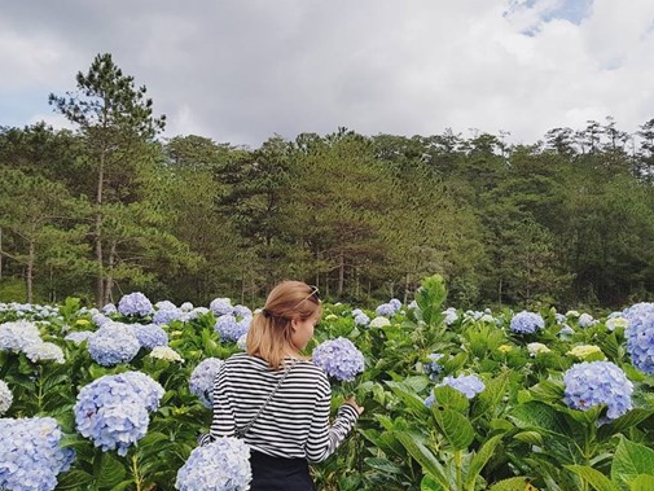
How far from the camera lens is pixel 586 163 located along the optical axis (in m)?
45.3

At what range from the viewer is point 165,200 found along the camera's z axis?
2075cm

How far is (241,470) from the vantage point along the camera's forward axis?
4.82 feet

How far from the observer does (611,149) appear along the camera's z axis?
4825cm

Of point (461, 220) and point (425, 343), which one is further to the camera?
point (461, 220)

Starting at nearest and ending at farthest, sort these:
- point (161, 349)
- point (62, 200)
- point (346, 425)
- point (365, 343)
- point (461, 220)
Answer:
point (346, 425), point (161, 349), point (365, 343), point (62, 200), point (461, 220)

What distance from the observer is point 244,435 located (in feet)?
6.58

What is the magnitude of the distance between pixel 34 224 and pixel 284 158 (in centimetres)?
943

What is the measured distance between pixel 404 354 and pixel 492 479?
1235 mm

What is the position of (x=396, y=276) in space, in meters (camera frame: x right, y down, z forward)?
(2.82, 1.25, 24.28)

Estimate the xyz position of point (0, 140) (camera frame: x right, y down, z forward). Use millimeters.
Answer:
(-10728, -3449, 19789)

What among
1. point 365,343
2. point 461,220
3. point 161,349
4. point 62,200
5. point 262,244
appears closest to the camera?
point 161,349

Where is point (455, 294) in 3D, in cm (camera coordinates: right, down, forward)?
(623, 239, 2925)

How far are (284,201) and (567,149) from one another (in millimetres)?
33845

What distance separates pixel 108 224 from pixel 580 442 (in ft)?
55.0

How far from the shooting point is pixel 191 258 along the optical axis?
66.9 feet

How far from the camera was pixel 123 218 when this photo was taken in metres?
17.1

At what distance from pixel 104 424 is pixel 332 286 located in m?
26.6

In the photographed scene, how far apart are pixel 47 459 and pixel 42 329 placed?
288 cm

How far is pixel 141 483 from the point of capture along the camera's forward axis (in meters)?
1.98

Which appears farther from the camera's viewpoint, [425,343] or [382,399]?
[425,343]

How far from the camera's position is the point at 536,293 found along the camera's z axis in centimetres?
3135
